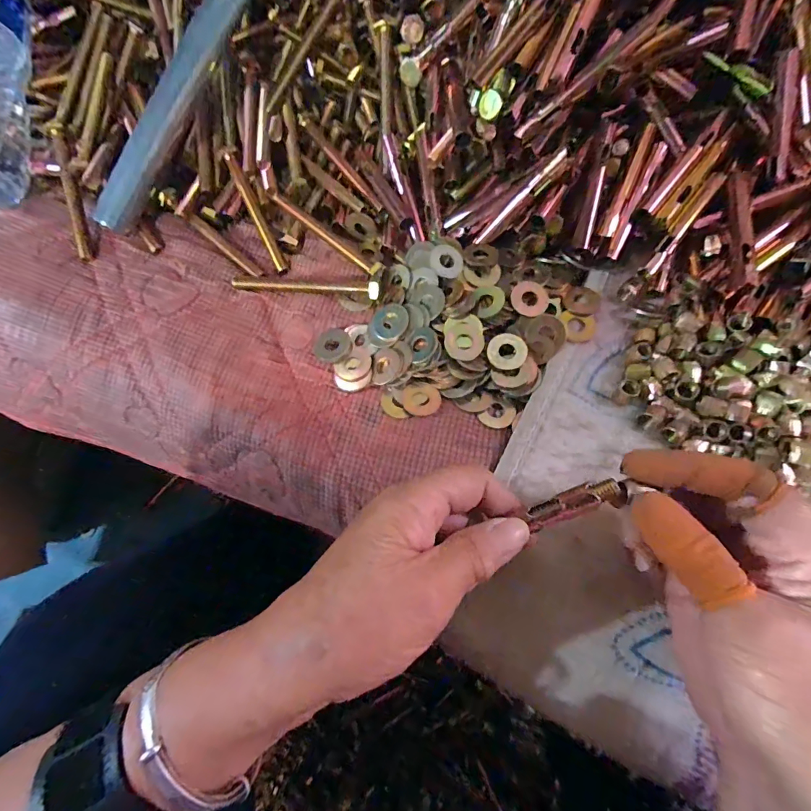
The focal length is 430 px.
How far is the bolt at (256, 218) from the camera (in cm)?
31.4
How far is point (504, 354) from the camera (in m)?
0.266
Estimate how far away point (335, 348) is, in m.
0.281
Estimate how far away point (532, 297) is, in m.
0.276
